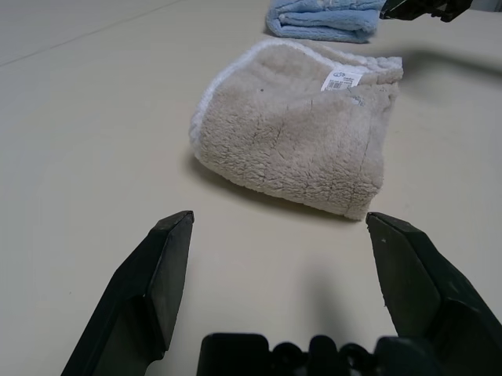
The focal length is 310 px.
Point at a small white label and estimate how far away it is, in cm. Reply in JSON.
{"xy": [339, 80], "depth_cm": 24.8}
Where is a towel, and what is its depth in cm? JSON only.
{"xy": [286, 139], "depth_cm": 19.4}
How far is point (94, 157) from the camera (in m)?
0.235
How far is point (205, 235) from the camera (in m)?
0.182
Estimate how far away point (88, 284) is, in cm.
16.0
